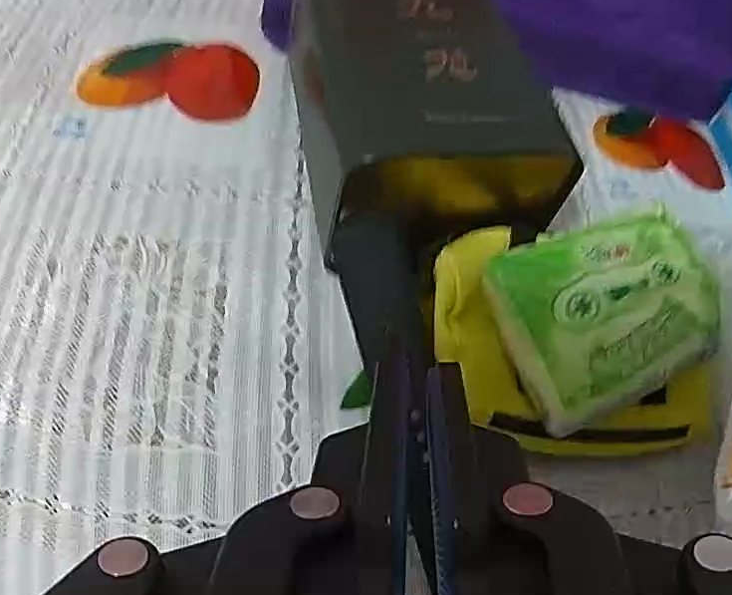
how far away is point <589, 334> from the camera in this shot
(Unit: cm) approx. 16 centimetres
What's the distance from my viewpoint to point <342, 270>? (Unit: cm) approx. 19 centimetres
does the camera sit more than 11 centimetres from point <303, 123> yes
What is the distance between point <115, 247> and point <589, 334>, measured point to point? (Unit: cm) approx. 16 centimetres
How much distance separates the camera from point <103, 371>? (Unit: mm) approx. 180 millimetres
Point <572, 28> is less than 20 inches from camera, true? yes
